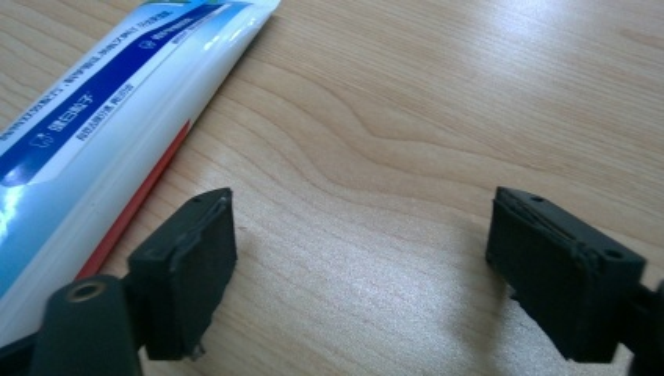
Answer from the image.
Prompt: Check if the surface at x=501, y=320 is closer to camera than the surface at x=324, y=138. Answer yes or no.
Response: Yes.

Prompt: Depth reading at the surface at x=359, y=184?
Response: 11.7 centimeters.

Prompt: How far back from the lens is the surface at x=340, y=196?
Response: 11.5 centimeters.

